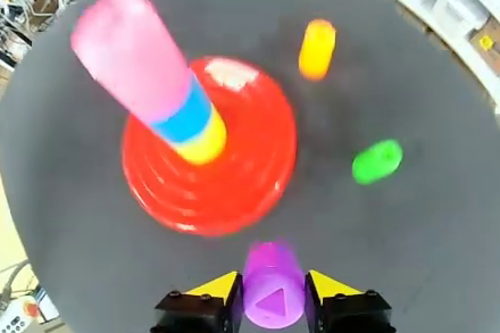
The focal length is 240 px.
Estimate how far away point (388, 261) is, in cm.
22.3
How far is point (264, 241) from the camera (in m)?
0.219
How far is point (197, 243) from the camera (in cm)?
21.4
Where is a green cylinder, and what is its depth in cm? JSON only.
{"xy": [377, 163], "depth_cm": 18.4}
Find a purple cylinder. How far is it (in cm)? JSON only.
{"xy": [274, 300], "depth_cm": 9.0}
